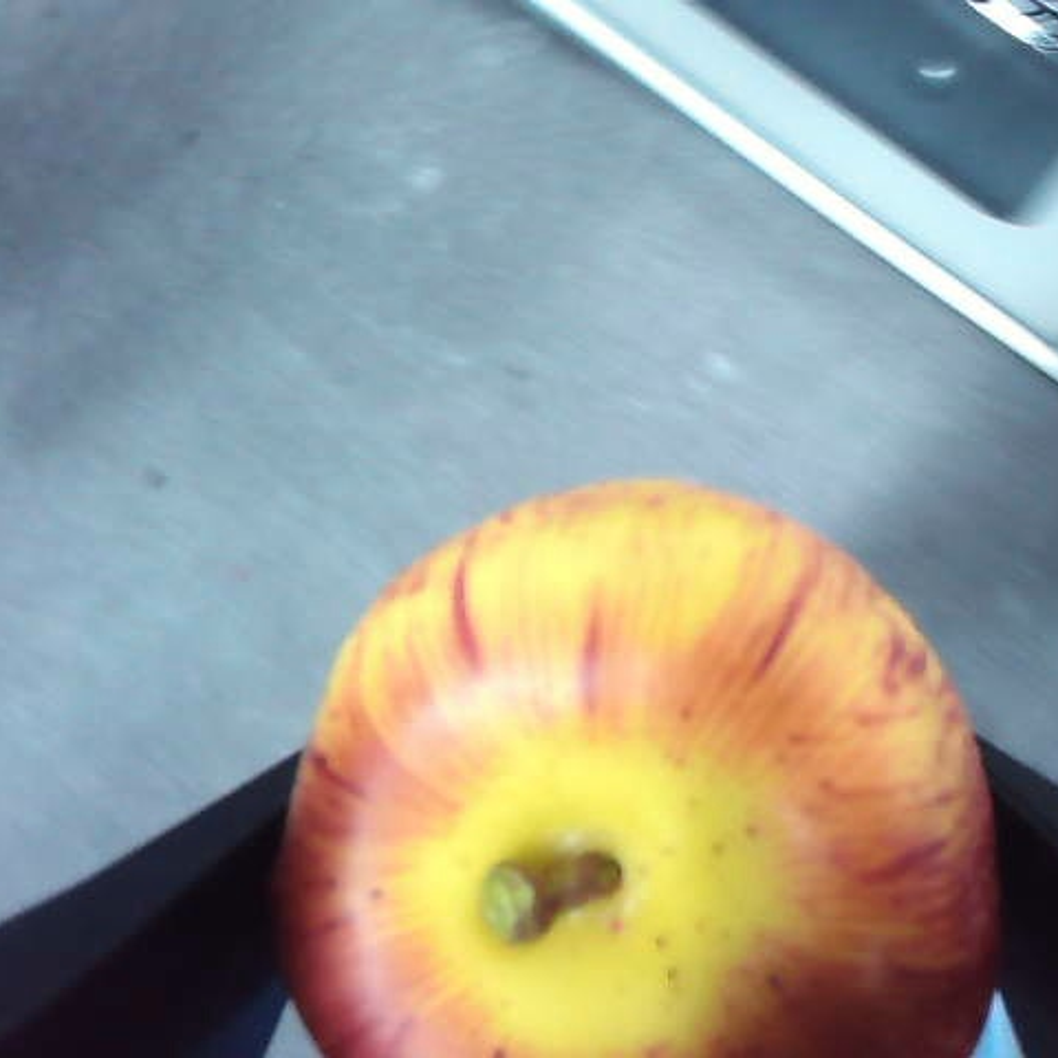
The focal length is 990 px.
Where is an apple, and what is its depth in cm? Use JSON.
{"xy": [635, 783], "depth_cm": 7.7}
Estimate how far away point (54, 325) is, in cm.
33.4
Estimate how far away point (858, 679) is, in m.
0.079
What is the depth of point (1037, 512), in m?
0.325
